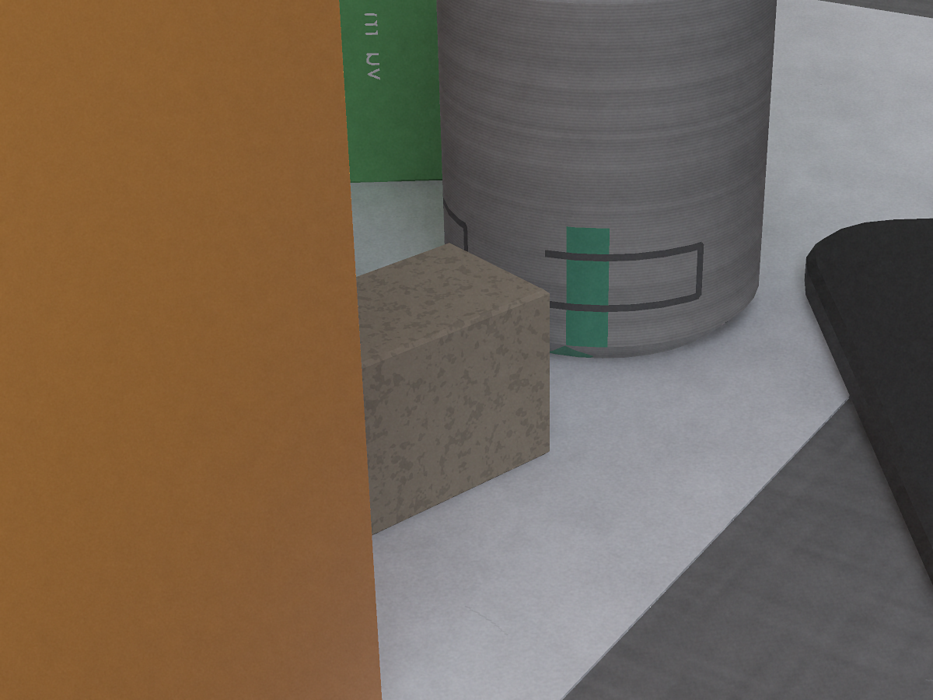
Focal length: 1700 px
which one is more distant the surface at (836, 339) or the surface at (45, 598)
The surface at (836, 339)
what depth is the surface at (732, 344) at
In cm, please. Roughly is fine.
Around 38 centimetres
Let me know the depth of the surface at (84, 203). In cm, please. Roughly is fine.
Around 17 centimetres
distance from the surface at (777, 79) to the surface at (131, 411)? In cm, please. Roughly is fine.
Around 39 centimetres
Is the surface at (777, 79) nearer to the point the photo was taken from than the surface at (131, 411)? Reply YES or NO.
NO
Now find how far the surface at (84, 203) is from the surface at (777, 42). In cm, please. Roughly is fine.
Around 43 centimetres
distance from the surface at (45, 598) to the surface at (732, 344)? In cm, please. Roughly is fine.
Around 23 centimetres
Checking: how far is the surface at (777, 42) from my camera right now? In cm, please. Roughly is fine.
Around 57 centimetres
